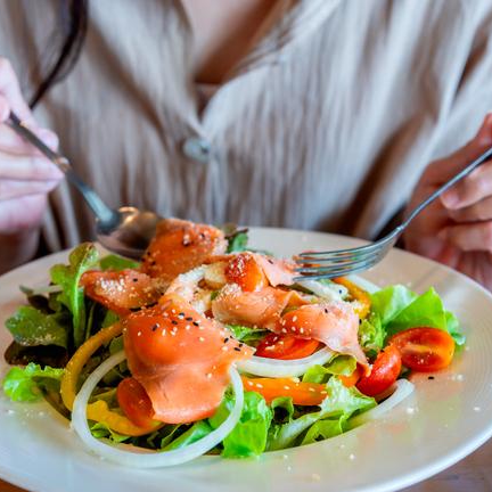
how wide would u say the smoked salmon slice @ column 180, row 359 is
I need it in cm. About 5.7cm.
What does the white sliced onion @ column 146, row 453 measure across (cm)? Around 7.2cm, I'd say.
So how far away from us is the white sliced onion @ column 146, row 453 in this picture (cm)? 53.8cm.
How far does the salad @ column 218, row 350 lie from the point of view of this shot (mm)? It's about 553mm away.
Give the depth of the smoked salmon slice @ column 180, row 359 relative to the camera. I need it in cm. About 54.7cm from the camera.
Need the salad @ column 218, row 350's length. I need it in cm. It's 22.5cm long.
